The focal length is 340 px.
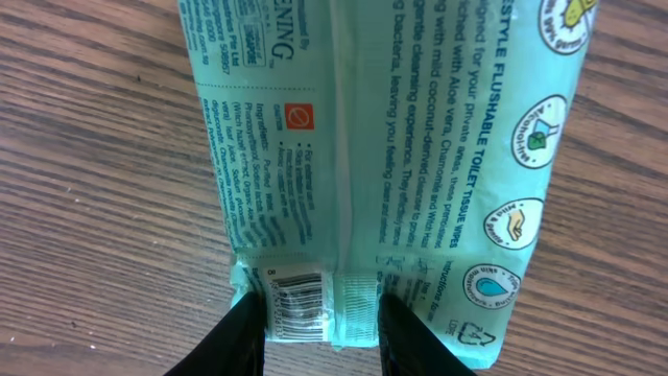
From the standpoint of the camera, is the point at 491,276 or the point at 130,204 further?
the point at 130,204

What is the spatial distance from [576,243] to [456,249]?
4.7cm

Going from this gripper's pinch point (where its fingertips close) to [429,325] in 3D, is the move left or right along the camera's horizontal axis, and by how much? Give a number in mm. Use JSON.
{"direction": "right", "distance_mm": 26}

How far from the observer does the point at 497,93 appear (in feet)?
0.203

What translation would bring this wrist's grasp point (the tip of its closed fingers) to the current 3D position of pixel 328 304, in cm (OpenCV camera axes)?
(-0.1, -0.3, -0.3)

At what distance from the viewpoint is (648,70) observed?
8.0 cm

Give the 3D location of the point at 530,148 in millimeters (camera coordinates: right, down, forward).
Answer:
(39, -7, 66)

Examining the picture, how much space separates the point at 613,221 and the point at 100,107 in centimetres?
14.8

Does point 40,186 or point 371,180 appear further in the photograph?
point 40,186

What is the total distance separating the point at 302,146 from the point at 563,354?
0.115 metres

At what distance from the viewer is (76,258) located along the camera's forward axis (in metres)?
0.115

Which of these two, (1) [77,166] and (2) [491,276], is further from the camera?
(1) [77,166]

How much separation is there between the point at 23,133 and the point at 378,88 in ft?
0.347

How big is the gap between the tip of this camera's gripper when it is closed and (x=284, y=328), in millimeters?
14

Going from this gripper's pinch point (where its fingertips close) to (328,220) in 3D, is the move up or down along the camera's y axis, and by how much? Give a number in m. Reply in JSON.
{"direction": "up", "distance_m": 0.027}

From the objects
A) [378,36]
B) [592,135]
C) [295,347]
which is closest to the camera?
[378,36]

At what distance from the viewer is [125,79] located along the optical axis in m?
0.091

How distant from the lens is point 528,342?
0.371 ft

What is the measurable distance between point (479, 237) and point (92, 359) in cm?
15.2

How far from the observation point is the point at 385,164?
72mm

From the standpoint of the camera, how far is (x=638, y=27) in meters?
0.077

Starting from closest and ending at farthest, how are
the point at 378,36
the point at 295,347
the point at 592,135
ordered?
the point at 378,36, the point at 592,135, the point at 295,347

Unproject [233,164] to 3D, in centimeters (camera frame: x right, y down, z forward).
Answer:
(-2.2, -0.5, 7.7)

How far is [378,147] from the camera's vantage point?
7.1cm

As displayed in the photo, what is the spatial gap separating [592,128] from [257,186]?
0.281 ft

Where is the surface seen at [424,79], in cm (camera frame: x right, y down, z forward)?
(1.7, -2.0, 6.3)

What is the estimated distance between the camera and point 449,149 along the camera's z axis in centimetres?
6.8
